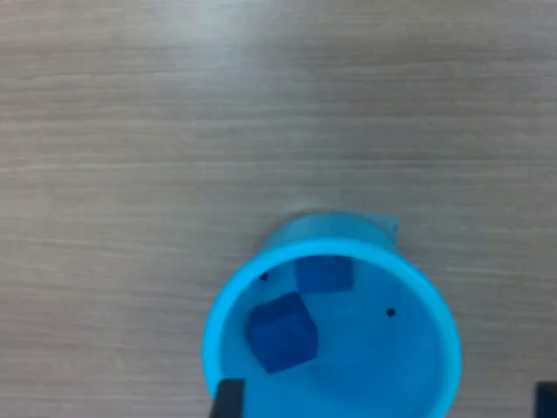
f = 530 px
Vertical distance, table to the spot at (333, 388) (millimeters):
27
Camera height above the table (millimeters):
259
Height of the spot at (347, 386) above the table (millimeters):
27
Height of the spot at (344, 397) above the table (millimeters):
35
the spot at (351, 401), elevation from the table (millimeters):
40
